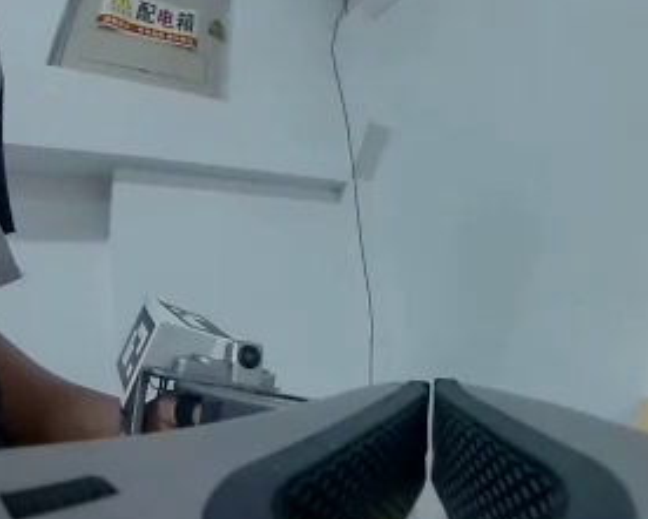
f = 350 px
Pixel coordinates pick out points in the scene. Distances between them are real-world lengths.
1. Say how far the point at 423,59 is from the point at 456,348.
908 mm
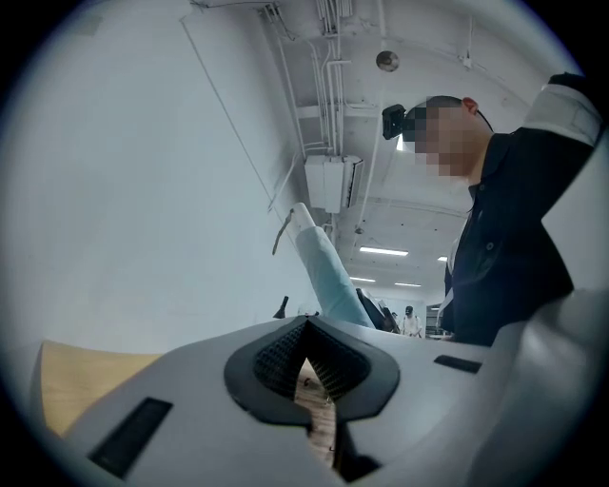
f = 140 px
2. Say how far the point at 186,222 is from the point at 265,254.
920 mm
